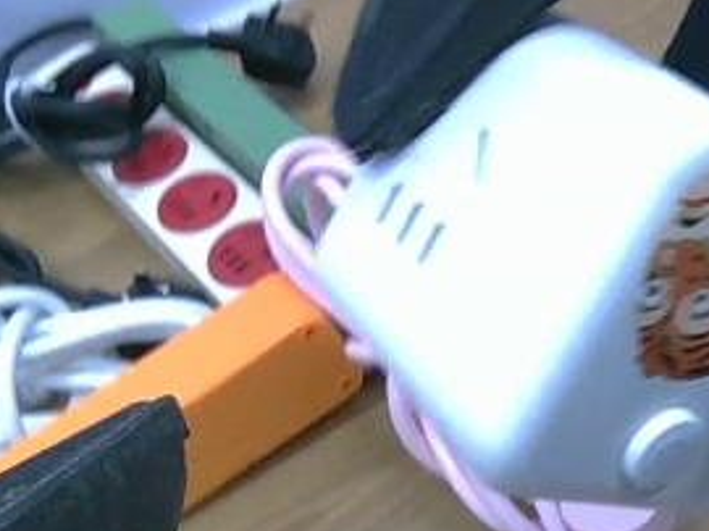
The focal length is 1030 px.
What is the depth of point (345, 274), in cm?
15.1
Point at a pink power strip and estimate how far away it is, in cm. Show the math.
Location: (174, 187)
Edges: (153, 245), (233, 165)
Apparent span = √((233 − 153)² + (245 − 165)²) = 113 px
True span ≈ 5.1 cm
Depth = focal length × true span / apparent span = 1030 × 5.1 / 113 = 46.5 cm
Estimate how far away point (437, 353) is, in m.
0.13
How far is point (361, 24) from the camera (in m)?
0.15
